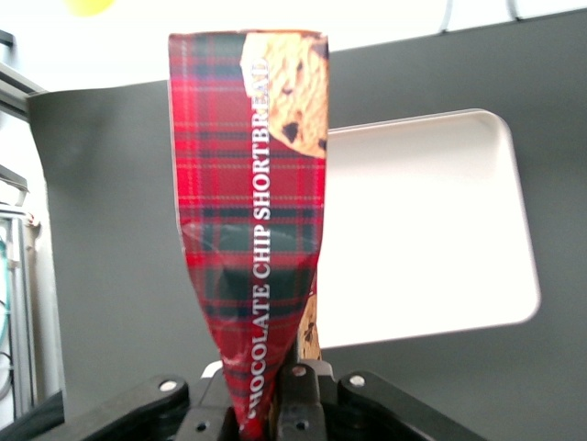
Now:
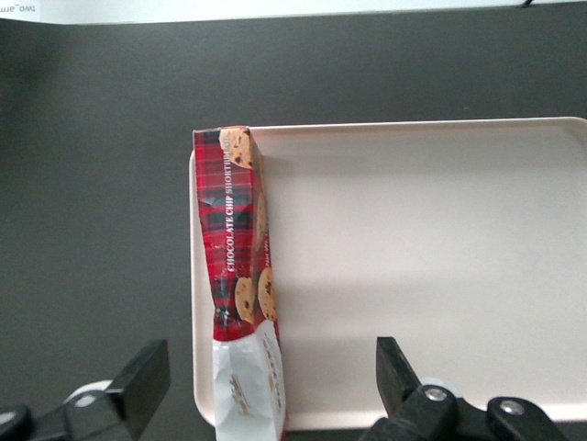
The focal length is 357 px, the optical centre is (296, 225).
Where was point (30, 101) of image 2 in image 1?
[102, 140]
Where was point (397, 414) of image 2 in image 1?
on the gripper
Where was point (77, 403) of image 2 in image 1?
on the gripper
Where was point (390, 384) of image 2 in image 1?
on the gripper
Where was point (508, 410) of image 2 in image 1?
on the gripper
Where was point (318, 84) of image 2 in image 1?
hidden
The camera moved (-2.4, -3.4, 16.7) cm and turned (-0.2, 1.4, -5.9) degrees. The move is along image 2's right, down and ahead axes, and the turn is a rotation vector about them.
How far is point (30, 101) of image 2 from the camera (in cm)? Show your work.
Match in image 1: (102, 140)
Lens distortion: small
With the camera's turn undone = (102, 140) rotated by (0.2, -1.4, 5.9) degrees = (100, 117)
Shift in x = 100 - 30 = 70 px
Pixels from centre = 100 - 296 = -196 px
Depth = (focal length · move right - pixels from centre · move ahead) / shift = (357 · (-2.4) - (-196) · 16.7) / 70 = (-856.8 - (-3273.2)) / 70 = 2416.4 / 70 = 34.5 cm
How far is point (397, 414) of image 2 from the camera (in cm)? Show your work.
Match in image 1: it moves with the camera, so can't triangulate
Estimated depth ≈ 9.0 cm
